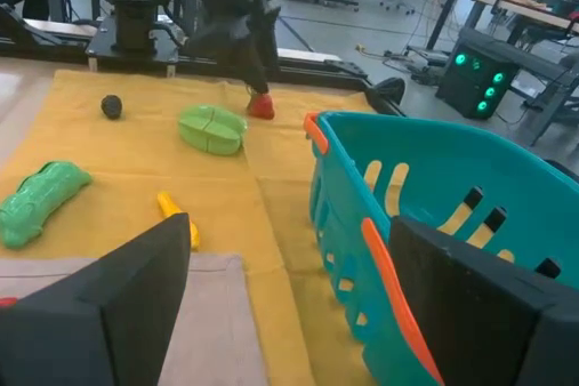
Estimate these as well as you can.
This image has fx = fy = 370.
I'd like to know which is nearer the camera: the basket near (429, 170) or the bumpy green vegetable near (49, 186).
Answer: bumpy green vegetable
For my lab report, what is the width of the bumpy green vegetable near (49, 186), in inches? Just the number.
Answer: 1.1
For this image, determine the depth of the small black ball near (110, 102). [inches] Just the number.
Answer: 16.0
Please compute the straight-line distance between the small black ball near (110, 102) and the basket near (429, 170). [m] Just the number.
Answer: 0.331
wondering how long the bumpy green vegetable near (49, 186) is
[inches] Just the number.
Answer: 3.1
